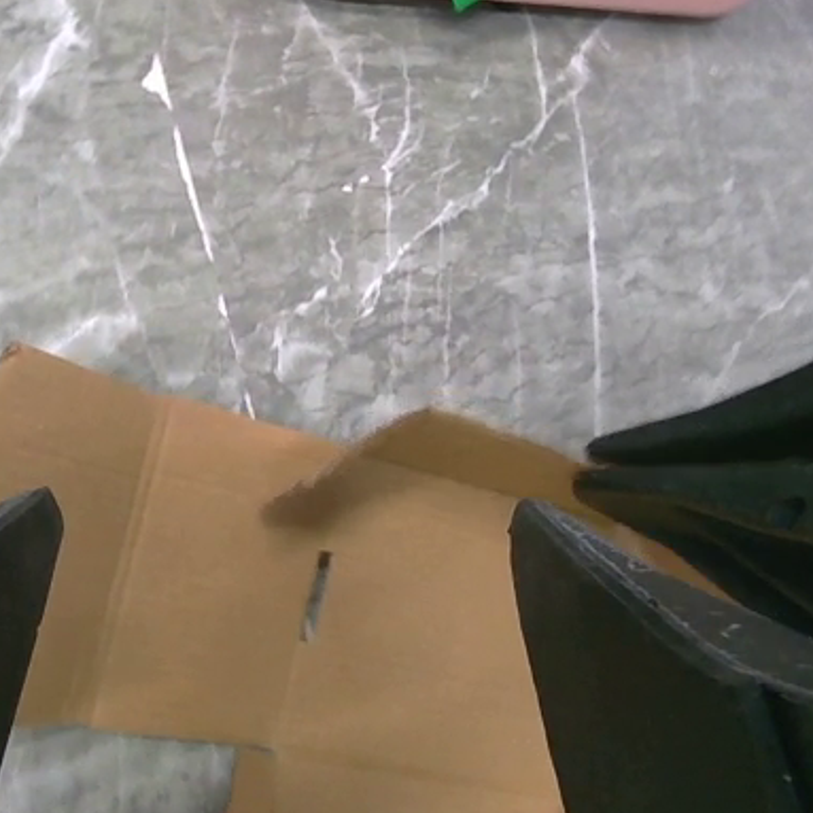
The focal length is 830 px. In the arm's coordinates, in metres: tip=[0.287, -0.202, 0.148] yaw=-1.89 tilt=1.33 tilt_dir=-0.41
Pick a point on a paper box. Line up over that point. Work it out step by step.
Paper box: at (296, 597)
Going straight down, the gripper lands at: (153, 630)
Offset right in the picture ≈ 0.047 m
Offset up in the picture ≈ 0.015 m
Picture right, in the arm's axes = (cos(yaw), sin(yaw)) = (cos(-1.89), sin(-1.89)) = (-0.314, -0.949)
Picture up, in the arm's axes = (-sin(yaw), cos(yaw)) = (0.949, -0.314)
Move = offset right * picture right + offset up * picture up = 0.047 * (-0.314, -0.949) + 0.015 * (0.949, -0.314) = (-0.001, -0.049) m
Goal = tip + move = (0.287, -0.202) + (-0.001, -0.049) = (0.286, -0.251) m
Distance to move = sqrt((-0.001)^2 + (-0.049)^2) = 0.049 m
Lined up before moving (within 0.02 m)? 0.049 >= 0.02, so no
